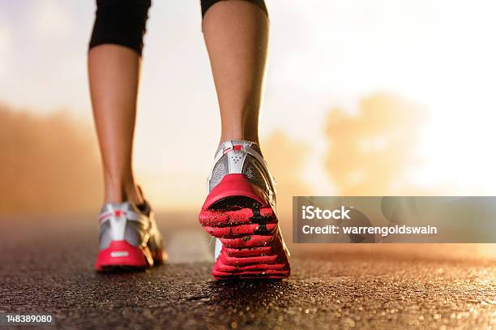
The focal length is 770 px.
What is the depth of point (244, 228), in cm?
94.0
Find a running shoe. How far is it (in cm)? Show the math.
Location: (244, 215)
Opposite edges: (233, 142), (254, 276)
Size in the image = sqrt((254 - 233)**2 + (276 - 142)**2) = 136 px
Actual size ~ 17.0 cm
Distance = focal length * actual size / size in the image = 770 * 17.0 / 136 = 96.2 cm
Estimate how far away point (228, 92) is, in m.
1.029
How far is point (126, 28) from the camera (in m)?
1.269
